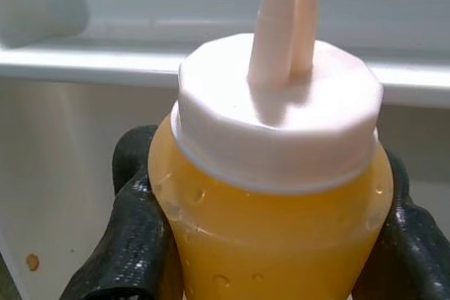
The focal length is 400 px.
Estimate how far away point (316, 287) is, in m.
0.070
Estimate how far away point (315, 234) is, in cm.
6.1
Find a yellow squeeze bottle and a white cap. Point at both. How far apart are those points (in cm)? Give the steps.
Yellow squeeze bottle: pixel (271, 174), depth: about 5.6 cm
White cap: pixel (300, 138), depth: about 5.5 cm
Difference in the image plane: about 0.6 cm
Depth difference = 5.6 - 5.5 = 0.1 cm
Total distance = sqrt(difference in the image plane^2 + depth difference^2) = sqrt(0.6^2 + 0.1^2) = 0.6 cm
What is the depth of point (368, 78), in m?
0.064
